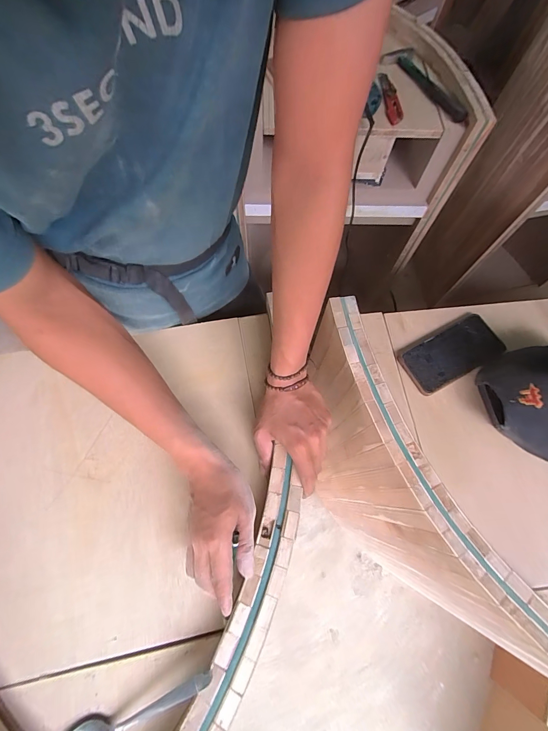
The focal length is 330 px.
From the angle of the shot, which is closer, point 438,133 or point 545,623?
point 545,623

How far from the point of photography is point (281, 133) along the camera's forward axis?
257 millimetres

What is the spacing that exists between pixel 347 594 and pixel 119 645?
1.042m

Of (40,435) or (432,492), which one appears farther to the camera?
(40,435)

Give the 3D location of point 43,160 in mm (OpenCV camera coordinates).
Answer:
(-138, -123, 194)

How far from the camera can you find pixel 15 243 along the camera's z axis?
248 millimetres

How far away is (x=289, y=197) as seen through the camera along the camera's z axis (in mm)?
284

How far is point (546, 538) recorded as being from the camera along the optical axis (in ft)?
1.438

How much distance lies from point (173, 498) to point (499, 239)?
4.563 feet

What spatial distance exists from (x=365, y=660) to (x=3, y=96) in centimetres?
154.6

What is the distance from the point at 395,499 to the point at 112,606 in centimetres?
39.7

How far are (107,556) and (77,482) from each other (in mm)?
104

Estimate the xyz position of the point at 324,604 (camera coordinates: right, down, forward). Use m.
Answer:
(0.181, 0.852, 1.179)

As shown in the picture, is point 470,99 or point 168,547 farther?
point 470,99

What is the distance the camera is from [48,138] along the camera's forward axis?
187 millimetres

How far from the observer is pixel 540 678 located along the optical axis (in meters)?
0.907

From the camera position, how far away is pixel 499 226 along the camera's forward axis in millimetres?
1176

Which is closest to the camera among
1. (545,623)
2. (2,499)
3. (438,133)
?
(545,623)

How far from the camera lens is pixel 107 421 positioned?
0.473 m

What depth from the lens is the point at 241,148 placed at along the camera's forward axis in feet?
0.946

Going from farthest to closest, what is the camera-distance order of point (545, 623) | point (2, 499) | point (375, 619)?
1. point (375, 619)
2. point (2, 499)
3. point (545, 623)

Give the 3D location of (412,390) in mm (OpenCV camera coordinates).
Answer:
(215, 39, 505)

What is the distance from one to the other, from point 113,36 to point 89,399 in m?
0.429
